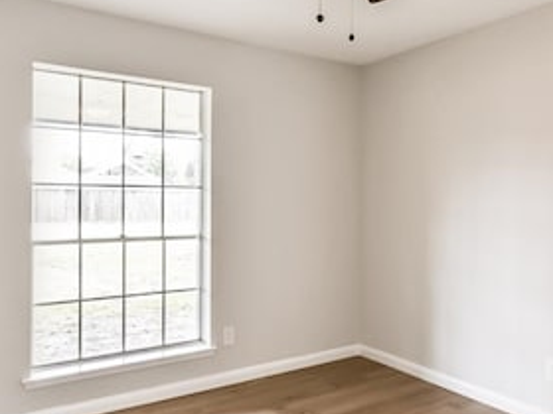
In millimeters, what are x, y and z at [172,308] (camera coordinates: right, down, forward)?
(-717, 707, 3598)

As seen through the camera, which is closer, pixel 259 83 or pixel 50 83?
pixel 50 83

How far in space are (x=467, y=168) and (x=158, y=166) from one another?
2.15 meters

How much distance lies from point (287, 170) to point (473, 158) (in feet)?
4.56

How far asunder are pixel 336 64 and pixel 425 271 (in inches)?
73.3

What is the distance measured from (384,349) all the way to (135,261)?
2.12 meters

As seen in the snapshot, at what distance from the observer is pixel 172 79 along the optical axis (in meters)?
3.43

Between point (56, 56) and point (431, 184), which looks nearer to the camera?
point (56, 56)

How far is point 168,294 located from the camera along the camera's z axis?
3575 millimetres

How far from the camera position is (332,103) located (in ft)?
13.6

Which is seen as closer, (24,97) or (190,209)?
(24,97)

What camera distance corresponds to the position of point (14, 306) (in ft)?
9.73

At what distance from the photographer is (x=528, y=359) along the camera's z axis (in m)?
3.03

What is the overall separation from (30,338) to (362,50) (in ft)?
9.90

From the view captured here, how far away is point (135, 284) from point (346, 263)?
1754 mm

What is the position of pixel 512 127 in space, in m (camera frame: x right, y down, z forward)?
(1.52, -0.52, 3.10)

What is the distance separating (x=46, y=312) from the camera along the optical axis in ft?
10.4

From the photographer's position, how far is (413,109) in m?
3.81

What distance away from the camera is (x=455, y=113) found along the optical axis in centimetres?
348

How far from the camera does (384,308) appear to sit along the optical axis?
4.12 metres

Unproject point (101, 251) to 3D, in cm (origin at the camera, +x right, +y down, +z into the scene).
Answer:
(-112, 28, 331)
